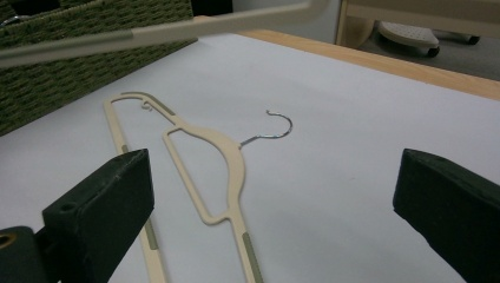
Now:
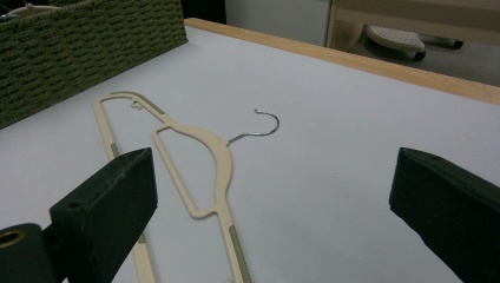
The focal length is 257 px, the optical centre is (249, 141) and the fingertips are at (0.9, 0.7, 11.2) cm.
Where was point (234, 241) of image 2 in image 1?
[248, 250]
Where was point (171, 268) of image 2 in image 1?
[184, 276]
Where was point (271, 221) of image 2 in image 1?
[285, 227]
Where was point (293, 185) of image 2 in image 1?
[307, 190]
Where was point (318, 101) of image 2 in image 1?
[332, 102]
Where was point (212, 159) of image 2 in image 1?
[224, 162]
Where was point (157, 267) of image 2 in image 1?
[170, 274]
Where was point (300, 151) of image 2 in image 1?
[313, 154]
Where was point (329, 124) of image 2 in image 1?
[343, 126]
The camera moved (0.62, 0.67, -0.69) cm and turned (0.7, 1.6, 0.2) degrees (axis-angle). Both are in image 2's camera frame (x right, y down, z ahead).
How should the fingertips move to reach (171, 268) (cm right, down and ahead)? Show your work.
Same point in image 1: (184, 276)
Lens distortion: small
With the camera's turn undone = (184, 276) rotated by (-0.7, -1.6, -0.2) degrees = (176, 281)
Disparity in y = 281 - 268 = 13 px
Pixels from centre = 281 - 141 = 140 px
Depth = (focal length * move down - pixels from centre * move ahead) / disparity = (257 * 0.67 - 140 * (-0.69)) / 13 = (172.19 - (-96.6)) / 13 = 268.79 / 13 = 20.7 cm
Right of the camera = (x - centre x) * depth / focal length = (171 - 249) * 20.7 / 257 = -6.3 cm
Down from the camera = (y - centre y) * depth / focal length = (268 - 141) * 20.7 / 257 = 10.2 cm
From the fingertips = (right, down, depth) - fingertips = (-6.3, 10.2, 20.7) - (0.9, 0.7, 11.2) = (-7.2, 9.5, 9.5) cm
Between the fingers? no
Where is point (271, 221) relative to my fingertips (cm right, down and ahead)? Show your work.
Same point in image 1: (285, 227)
Lens distortion: small
With the camera's turn undone = (285, 227) rotated by (-0.7, -1.6, -0.2) degrees = (278, 230)
Disparity in y = 230 - 221 = 9 px, too small to triangulate
Depth ~ 23.1 cm
Right of the camera = (x - centre x) * depth / focal length = (271 - 249) * 23.1 / 257 = 2.0 cm
Down from the camera = (y - centre y) * depth / focal length = (221 - 141) * 23.1 / 257 = 7.2 cm
From the fingertips = (right, down, depth) - fingertips = (2.0, 7.2, 23.1) - (0.9, 0.7, 11.2) = (1.1, 6.5, 11.9) cm
Between the fingers? no
